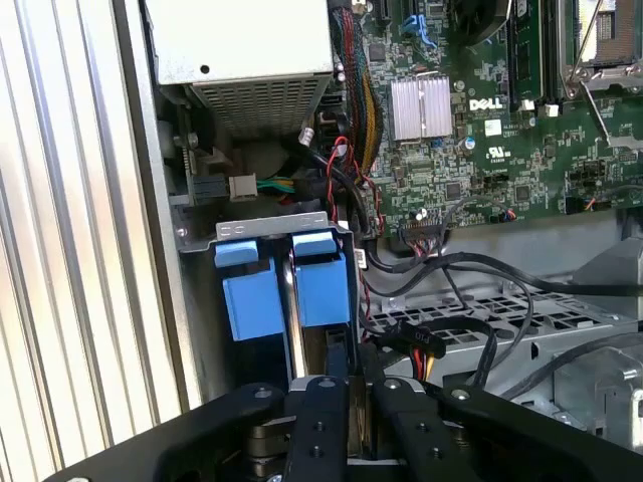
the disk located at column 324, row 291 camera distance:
165 millimeters
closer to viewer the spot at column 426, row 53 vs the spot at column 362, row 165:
the spot at column 362, row 165
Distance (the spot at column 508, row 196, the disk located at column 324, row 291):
220 millimeters
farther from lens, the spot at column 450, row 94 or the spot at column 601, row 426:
the spot at column 450, row 94
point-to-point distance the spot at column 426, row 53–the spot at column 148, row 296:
283 millimeters
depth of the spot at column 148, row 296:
313 millimeters
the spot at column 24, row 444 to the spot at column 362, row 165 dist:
344 millimeters
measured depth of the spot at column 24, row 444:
316 millimeters
